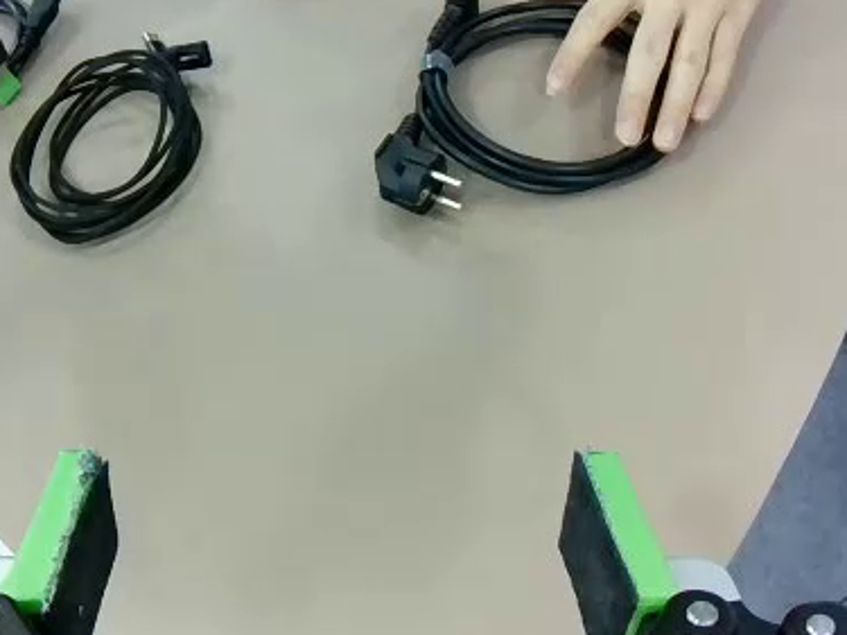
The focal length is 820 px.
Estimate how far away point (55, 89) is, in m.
0.567
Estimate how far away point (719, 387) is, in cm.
37.0
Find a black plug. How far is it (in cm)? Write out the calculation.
Location: (414, 177)
Opposite edges: (382, 198), (441, 156)
Size in the image = √((441 - 382)² + (198 - 156)²) = 72 px
Real size ≈ 4.1 cm
Depth = focal length · real size / size in the image = 820 · 4.1 / 72 = 46.7 cm
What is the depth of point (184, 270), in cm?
48.8
